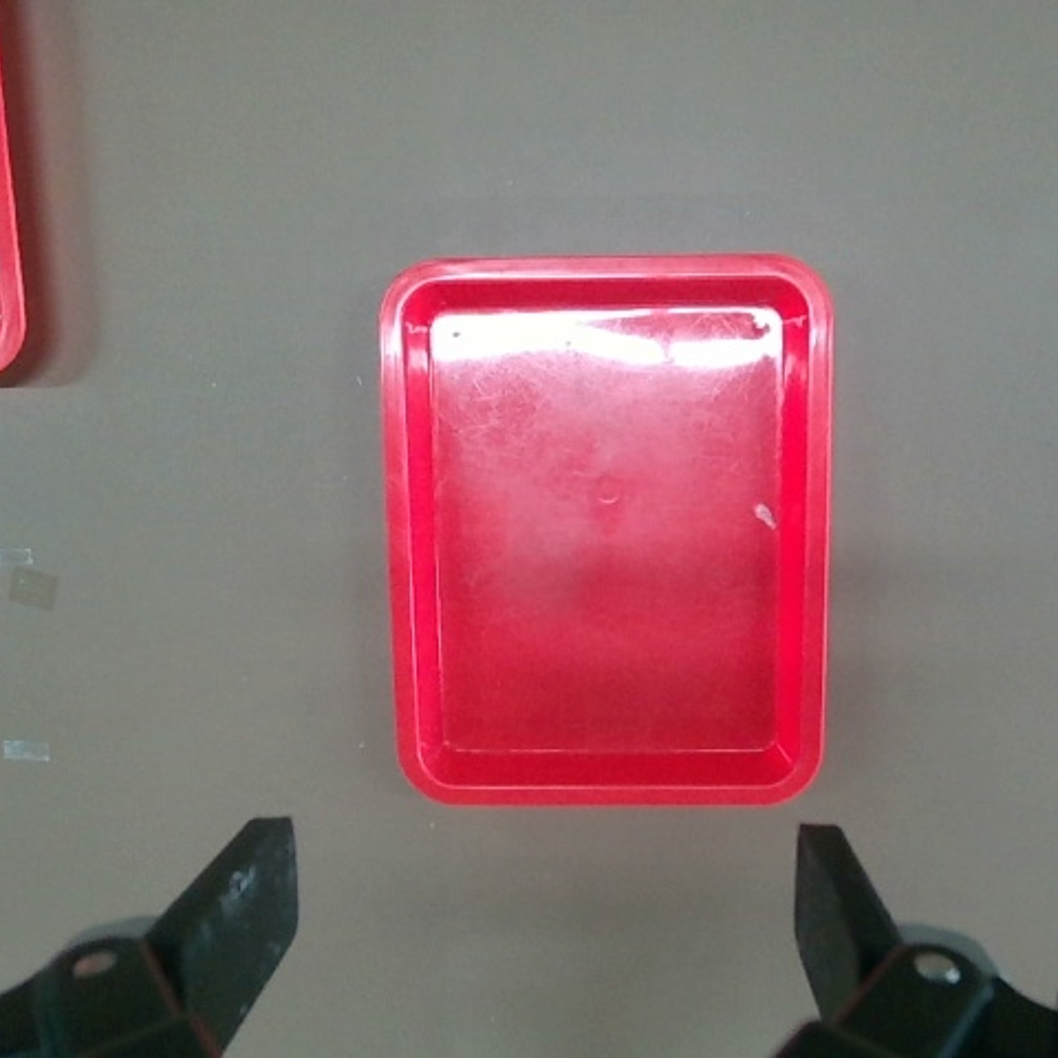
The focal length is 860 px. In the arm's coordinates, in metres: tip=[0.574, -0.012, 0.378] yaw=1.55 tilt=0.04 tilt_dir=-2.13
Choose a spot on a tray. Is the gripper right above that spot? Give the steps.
Tray: pixel (607, 554)
Where the gripper would land: (608, 568)
Offset right in the image ≈ -0.001 m
Offset up in the image ≈ 0.009 m
Image right, in the arm's axes = (cos(yaw), sin(yaw)) = (cos(1.55), sin(1.55)) = (0.021, 1.000)
Image up, in the arm's axes = (-sin(yaw), cos(yaw)) = (-1.000, 0.021)
Move = offset right * image right + offset up * image up = -0.001 * (0.021, 1.000) + 0.009 * (-1.000, 0.021) = (-0.009, -0.001) m
Goal = tip + move = (0.574, -0.012) + (-0.009, -0.001) = (0.565, -0.013) m
Length of the move = sqrt((-0.009)^2 + (-0.001)^2) = 0.009 m
Lined up (within 0.02 m)? 0.009 < 0.02, so yes
